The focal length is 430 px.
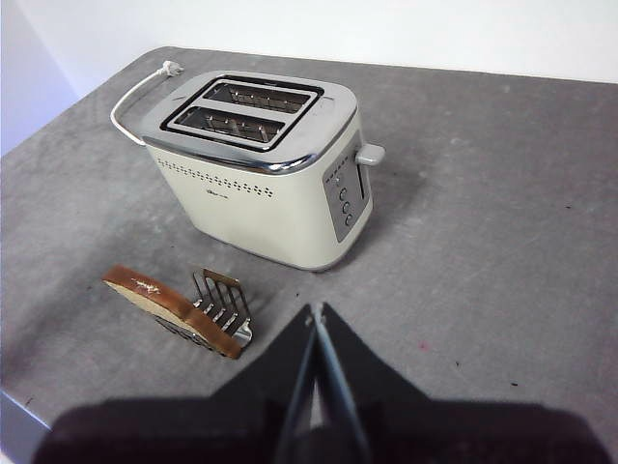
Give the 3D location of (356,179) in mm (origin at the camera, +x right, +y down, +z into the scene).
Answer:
(45, -58, 491)

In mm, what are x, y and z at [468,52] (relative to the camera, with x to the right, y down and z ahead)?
(259, -302, 744)

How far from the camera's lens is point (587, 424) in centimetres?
37.3

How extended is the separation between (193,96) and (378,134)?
299mm

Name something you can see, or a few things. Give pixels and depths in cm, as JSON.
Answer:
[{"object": "grey table", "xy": [501, 242], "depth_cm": 51.3}, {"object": "toaster", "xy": [266, 173], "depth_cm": 41.5}, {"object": "rack", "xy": [217, 310], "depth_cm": 52.6}]

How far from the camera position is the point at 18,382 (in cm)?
51.5

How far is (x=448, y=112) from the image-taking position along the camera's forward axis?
0.70 m

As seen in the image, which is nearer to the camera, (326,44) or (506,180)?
(506,180)

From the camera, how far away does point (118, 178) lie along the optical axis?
75.5 cm

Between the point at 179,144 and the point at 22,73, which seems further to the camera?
the point at 22,73

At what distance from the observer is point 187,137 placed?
467 millimetres

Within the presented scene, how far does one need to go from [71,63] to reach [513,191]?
142.5cm

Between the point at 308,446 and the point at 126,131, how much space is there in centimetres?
82.9

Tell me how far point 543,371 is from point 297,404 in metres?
0.40

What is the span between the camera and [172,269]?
0.59 meters

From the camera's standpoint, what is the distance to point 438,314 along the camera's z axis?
1.534ft

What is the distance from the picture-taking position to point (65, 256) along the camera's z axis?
64.7cm

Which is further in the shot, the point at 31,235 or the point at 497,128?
the point at 31,235
